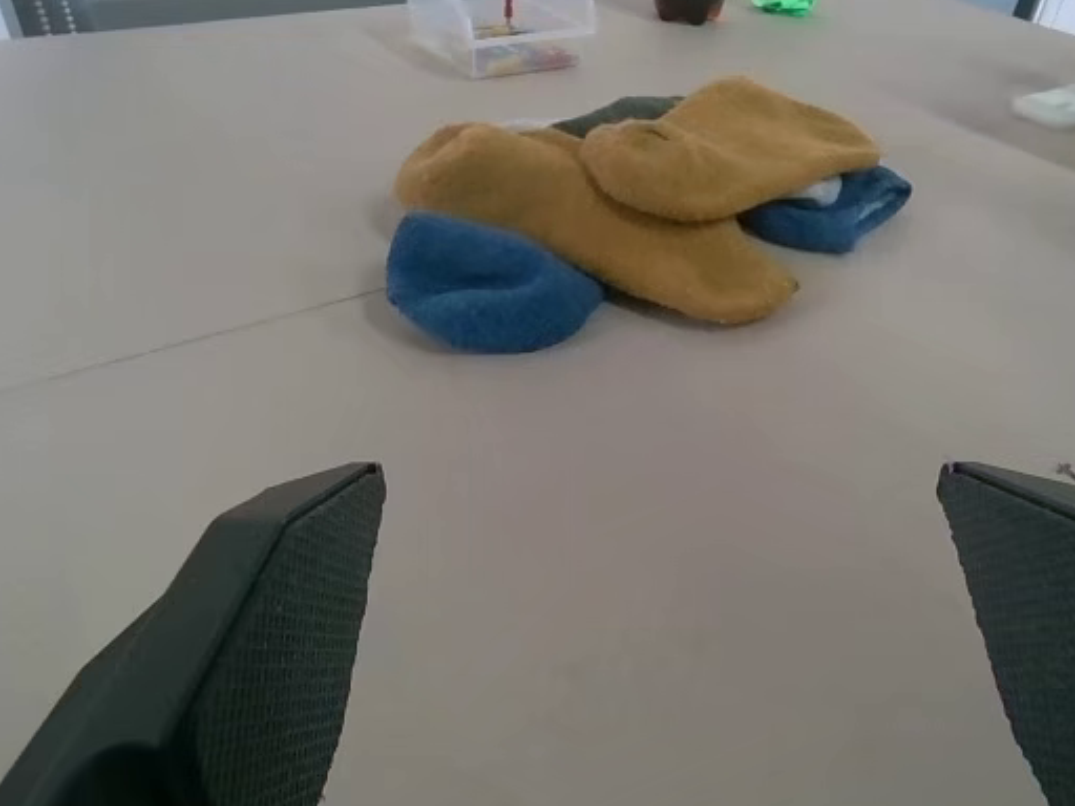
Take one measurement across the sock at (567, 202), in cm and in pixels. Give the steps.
Real size ≈ 16.9 cm
Edge pixels: (423, 145), (792, 291)
Apparent size = √((792 - 423)² + (291 - 145)²) = 397 px
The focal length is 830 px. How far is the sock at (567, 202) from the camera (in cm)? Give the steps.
Distance from the camera = focal length · real size / apparent size = 830 · 16.9 / 397 = 35.3 cm
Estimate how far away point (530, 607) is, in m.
0.209
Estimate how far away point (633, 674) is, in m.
0.196
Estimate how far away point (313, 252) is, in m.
0.343
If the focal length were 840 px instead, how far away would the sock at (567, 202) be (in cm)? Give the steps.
Distance from the camera = focal length · real size / apparent size = 840 · 16.9 / 397 = 35.8 cm
